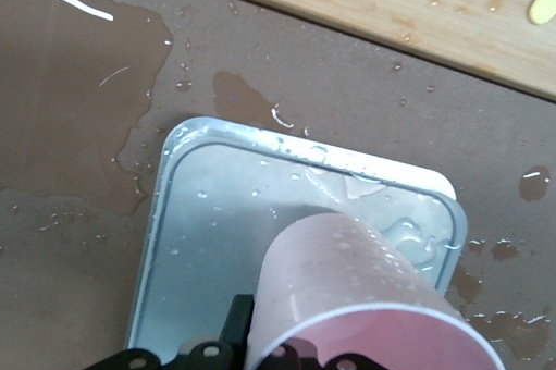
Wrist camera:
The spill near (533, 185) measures 1.9 centimeters across.
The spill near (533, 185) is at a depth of 23.8 centimeters.
